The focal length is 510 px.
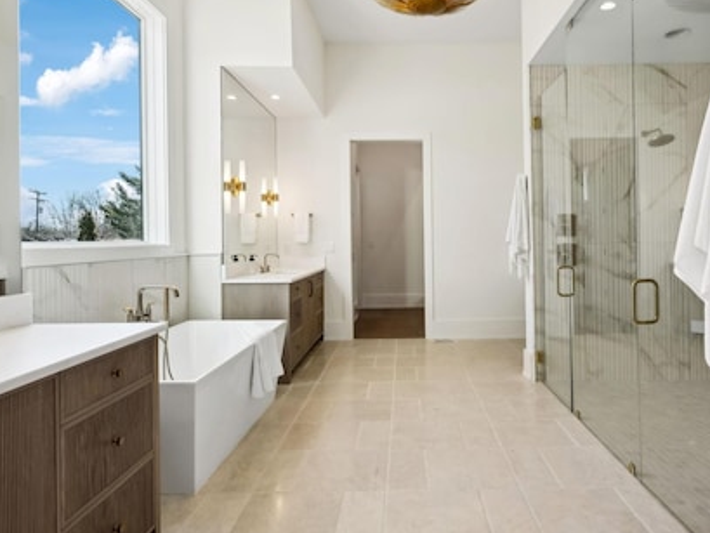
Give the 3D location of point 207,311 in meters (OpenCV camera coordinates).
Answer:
(-1.26, 0.38, 4.62)

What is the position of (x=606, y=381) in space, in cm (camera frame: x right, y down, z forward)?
(148, 67, 291)

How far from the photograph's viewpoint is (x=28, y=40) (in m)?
3.02

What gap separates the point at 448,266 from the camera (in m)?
6.01

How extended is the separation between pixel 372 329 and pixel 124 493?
16.7ft

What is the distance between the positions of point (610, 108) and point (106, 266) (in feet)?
10.6

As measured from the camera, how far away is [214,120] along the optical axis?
4477 mm

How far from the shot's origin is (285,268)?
6.18 m

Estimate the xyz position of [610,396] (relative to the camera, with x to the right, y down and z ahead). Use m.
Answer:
(1.47, 0.75, 2.85)

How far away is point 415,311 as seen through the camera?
27.5 feet

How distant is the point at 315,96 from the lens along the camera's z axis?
17.6ft

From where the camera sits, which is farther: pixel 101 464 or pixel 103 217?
pixel 103 217

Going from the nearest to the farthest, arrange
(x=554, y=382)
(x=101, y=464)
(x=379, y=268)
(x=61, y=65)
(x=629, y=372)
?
(x=101, y=464), (x=629, y=372), (x=61, y=65), (x=554, y=382), (x=379, y=268)

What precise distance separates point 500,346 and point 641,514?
11.2 ft

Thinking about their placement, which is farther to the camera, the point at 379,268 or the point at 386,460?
the point at 379,268

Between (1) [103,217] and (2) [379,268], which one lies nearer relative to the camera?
(1) [103,217]

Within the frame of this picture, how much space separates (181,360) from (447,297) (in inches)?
126

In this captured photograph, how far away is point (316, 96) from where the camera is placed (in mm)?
5479

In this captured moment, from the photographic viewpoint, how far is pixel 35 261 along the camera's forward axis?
2959 millimetres

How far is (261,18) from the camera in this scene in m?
4.36

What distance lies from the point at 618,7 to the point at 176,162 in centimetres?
344

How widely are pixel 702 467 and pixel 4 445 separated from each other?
2388 millimetres

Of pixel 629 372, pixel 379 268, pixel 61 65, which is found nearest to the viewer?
pixel 629 372
